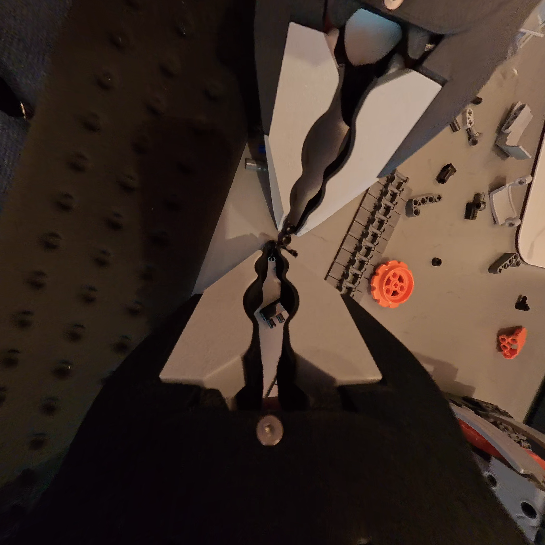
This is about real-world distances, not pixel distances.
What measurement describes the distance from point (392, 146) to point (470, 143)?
16.4cm

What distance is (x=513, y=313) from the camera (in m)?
0.25

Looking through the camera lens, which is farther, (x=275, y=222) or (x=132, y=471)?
(x=275, y=222)

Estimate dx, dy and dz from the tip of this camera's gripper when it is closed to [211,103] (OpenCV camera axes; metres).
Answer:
(-0.035, -0.081, -0.023)

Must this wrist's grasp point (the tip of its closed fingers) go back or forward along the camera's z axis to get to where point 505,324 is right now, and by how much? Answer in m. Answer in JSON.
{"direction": "forward", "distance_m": 0.096}

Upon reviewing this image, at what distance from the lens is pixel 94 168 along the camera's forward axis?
119mm

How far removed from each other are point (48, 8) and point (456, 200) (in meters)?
0.31

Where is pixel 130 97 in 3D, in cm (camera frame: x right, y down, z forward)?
(-7.4, -9.1, 11.9)

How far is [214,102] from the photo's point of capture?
0.13 m

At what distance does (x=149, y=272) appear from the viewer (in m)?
0.13

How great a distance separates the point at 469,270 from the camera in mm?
224

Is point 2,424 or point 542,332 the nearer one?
point 2,424

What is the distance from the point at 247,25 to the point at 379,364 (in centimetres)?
18.3

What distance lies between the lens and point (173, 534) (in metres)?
0.04

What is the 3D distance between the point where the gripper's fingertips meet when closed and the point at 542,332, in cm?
34.5

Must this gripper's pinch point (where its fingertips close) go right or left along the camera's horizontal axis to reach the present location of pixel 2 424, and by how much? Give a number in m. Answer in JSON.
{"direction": "left", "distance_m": 0.144}

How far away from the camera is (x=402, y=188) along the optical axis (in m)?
0.18

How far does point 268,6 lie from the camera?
0.276ft

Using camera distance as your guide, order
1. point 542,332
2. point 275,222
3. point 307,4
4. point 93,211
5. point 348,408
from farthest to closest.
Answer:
point 542,332, point 275,222, point 93,211, point 307,4, point 348,408

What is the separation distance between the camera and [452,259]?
8.56 inches

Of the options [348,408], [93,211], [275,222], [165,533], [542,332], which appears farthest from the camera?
[542,332]

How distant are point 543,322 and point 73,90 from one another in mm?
463

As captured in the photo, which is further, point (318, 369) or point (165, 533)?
point (318, 369)

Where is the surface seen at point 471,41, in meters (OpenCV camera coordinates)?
(0.070, -0.081, 0.080)

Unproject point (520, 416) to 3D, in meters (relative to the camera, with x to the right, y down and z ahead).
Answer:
(0.298, 0.173, 0.275)

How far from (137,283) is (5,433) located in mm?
104

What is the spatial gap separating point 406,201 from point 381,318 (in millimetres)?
103
